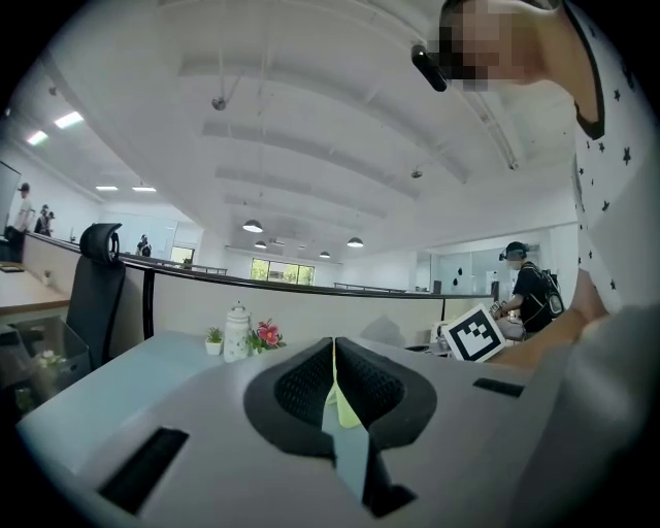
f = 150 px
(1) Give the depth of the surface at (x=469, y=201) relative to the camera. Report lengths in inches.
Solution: About 105.9 in
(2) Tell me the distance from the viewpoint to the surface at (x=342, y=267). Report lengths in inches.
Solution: About 293.4 in
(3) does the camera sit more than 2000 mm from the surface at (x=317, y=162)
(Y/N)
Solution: Y
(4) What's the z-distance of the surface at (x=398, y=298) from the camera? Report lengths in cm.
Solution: About 87.9 cm
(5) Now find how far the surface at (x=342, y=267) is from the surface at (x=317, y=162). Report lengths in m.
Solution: About 5.064 m
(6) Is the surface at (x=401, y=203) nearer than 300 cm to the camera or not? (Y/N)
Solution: N
